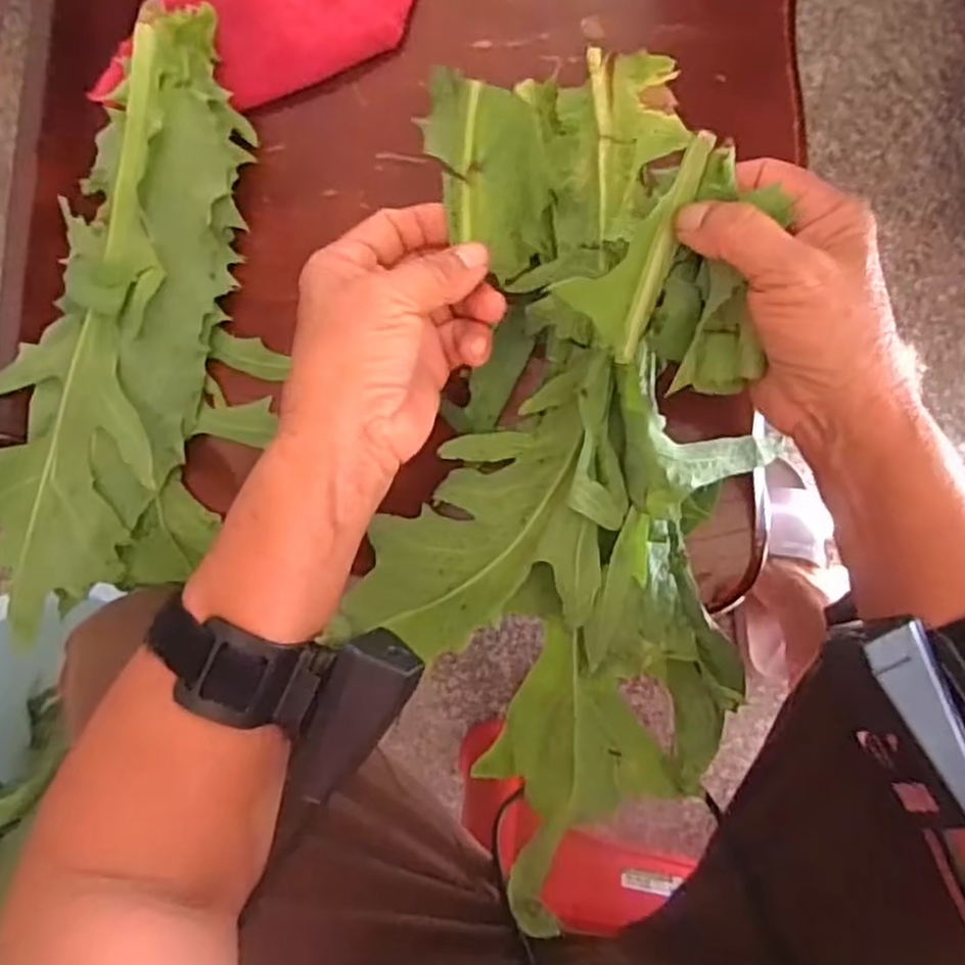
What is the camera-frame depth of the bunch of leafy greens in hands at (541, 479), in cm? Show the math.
Edges: (613, 55), (530, 936)
Real size parallel to the image plane ≈ 42.8 cm
Size in the image = √((613 − 530)² + (936 − 55)²) = 885 px
Focal length ≈ 740 px
Depth = focal length × real size / size in the image = 740 × 42.8 / 885 = 35.8 cm
